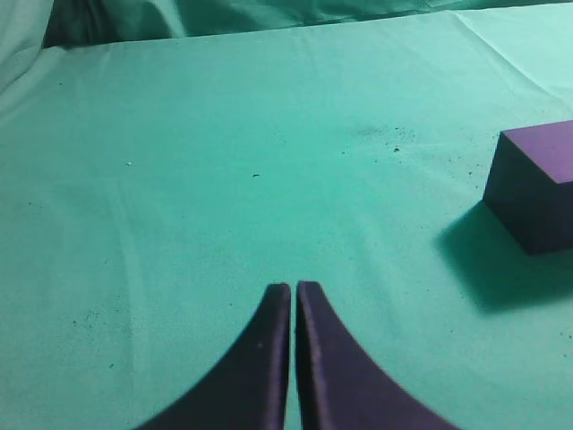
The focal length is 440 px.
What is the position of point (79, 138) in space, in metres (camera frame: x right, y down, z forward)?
(-0.213, -0.064, 0.456)

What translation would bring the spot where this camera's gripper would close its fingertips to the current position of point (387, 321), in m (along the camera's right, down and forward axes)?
(0.058, 0.041, 0.145)

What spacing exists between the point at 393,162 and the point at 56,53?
518 millimetres

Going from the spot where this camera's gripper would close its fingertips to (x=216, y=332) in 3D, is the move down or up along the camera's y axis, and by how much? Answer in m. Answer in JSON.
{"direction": "down", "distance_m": 0.049}

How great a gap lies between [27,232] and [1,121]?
21.2 cm

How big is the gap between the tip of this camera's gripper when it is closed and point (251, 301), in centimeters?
16.9

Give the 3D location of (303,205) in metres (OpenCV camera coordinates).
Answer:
(0.014, 0.004, 0.353)

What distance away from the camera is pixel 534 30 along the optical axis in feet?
1.94

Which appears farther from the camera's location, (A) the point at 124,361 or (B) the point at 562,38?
(B) the point at 562,38

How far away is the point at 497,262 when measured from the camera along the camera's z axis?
0.969 feet

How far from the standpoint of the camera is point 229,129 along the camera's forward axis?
1.492 feet

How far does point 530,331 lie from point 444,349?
52mm

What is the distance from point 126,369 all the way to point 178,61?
1.451 ft

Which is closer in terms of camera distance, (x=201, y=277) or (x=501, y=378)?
(x=501, y=378)

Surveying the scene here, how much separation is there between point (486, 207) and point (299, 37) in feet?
1.31

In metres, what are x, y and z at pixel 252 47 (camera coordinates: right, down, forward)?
(-0.048, -0.212, 0.612)

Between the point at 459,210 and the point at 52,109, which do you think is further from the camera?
the point at 52,109

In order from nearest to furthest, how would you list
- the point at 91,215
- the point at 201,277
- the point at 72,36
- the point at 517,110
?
the point at 201,277 → the point at 91,215 → the point at 517,110 → the point at 72,36

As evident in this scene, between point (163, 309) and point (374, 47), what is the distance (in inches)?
17.69

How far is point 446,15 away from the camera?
0.65m

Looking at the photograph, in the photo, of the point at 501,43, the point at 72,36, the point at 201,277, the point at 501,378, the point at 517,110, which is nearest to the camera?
the point at 501,378

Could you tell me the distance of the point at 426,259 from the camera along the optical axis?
30.1 centimetres

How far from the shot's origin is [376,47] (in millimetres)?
581

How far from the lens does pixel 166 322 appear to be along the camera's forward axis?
27.8 cm

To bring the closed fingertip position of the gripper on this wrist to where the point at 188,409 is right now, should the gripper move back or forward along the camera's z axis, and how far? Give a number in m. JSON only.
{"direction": "back", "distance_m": 0.057}

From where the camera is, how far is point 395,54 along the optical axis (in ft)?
1.85

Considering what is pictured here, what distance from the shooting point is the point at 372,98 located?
0.48 meters
